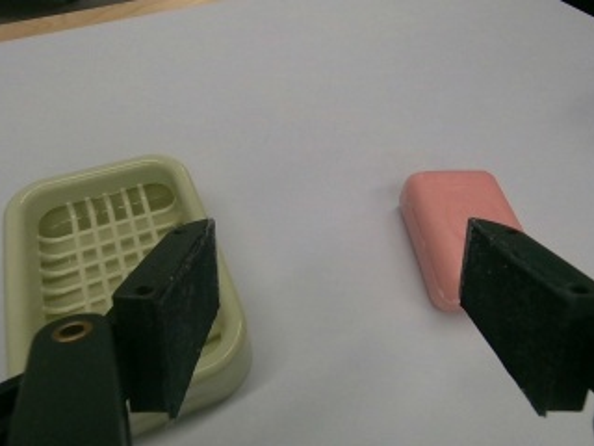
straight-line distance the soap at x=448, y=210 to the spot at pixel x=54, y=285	19 cm
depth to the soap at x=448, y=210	21 cm
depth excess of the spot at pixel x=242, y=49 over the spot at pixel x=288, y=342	15 cm
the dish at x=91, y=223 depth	20 cm
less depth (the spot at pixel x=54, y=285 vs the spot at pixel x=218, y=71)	the spot at pixel x=54, y=285
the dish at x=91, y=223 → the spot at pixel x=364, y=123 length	19 cm
